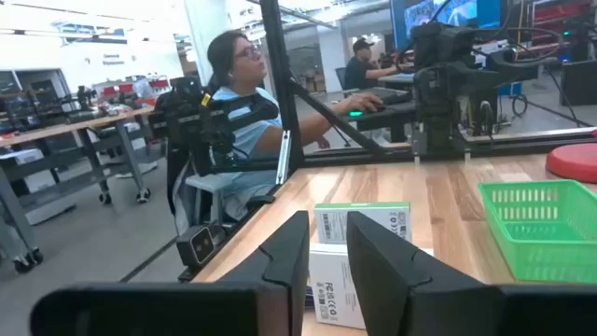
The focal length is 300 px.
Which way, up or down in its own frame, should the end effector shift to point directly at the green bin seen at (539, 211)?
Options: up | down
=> down
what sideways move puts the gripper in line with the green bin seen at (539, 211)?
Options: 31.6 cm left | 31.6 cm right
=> 31.6 cm right
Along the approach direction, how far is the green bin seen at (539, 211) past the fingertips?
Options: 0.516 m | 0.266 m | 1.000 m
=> 0.266 m
